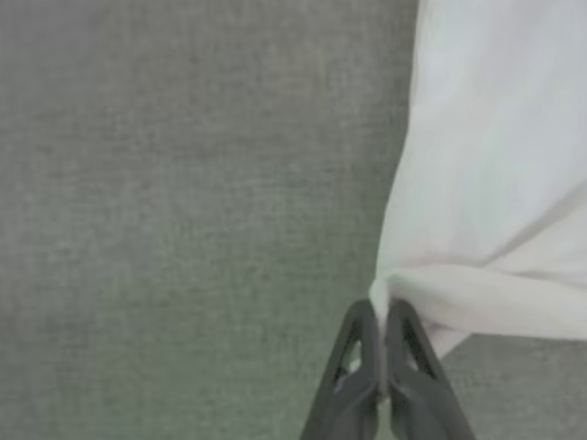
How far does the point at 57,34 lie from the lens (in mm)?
140

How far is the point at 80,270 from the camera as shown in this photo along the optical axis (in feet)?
0.440

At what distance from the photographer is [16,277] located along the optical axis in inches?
5.43

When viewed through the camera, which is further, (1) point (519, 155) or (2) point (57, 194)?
(2) point (57, 194)

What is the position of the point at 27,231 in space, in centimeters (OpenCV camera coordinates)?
(-7.3, 0.3, 13.8)

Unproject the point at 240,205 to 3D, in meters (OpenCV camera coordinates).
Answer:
(-0.014, -0.004, 0.125)

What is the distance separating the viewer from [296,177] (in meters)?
0.122

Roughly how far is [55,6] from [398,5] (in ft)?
0.321

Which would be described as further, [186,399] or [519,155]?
[186,399]

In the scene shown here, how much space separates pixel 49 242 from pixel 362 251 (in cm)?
8.7

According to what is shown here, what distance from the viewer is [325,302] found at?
0.120 m

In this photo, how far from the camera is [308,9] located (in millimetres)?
124

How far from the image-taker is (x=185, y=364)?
5.05 inches

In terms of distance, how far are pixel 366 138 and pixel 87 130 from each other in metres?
0.077

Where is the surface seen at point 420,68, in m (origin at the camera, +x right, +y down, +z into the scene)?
(0.032, -0.038, 0.110)

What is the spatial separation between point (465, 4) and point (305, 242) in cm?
7.4

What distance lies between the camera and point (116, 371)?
13.2 cm

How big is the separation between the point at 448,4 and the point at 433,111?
27mm

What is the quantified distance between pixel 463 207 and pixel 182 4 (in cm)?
9.5

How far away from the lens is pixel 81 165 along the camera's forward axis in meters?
0.135
